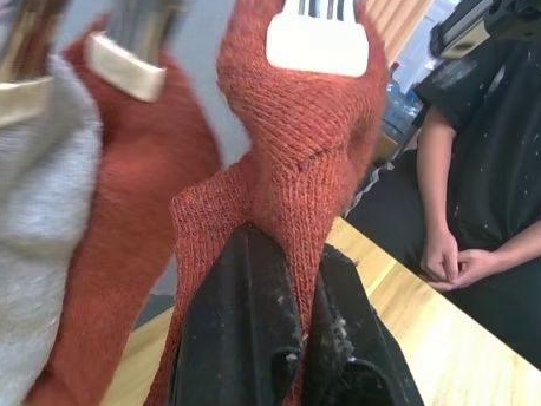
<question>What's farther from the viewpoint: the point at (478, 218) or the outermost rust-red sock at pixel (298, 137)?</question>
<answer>the point at (478, 218)</answer>
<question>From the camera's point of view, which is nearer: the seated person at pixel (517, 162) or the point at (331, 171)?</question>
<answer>the point at (331, 171)</answer>
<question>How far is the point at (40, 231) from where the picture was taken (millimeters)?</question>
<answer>~129 millimeters</answer>
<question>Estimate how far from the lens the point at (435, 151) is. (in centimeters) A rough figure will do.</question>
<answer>~95 centimeters</answer>
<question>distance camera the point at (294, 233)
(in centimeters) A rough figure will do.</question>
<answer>~7 centimeters</answer>
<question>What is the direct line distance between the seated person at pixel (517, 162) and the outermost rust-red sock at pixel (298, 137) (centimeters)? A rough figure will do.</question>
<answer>~98 centimeters</answer>
